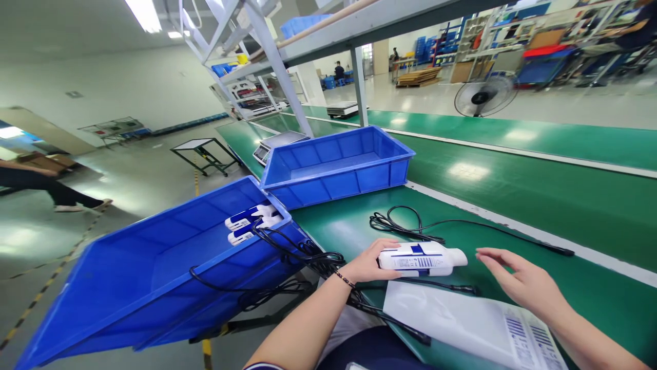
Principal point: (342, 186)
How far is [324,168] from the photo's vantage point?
0.814 m

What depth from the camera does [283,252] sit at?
0.391 metres

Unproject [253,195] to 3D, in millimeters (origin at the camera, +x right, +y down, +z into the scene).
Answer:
(-369, 49, 666)

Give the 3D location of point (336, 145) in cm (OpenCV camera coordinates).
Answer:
(-2.6, -25.3, 74.2)

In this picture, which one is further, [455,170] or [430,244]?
[455,170]

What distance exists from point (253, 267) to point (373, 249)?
346 millimetres

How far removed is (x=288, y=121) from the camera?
88.03 inches

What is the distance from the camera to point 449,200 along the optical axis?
1.678ft

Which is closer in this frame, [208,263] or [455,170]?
[208,263]

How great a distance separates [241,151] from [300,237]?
1.081 metres

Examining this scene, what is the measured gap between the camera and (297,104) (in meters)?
0.785

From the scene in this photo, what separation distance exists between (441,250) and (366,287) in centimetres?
19.6

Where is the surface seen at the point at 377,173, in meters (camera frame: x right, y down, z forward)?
(0.115, -0.057, 0.521)

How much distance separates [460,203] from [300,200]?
0.518 metres

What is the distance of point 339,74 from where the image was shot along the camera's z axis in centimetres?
600.9

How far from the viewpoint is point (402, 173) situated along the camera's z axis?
54.8 centimetres

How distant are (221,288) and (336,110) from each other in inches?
62.16

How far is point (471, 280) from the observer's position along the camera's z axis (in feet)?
1.082

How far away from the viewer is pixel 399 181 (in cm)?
57.8

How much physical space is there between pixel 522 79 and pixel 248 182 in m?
3.872
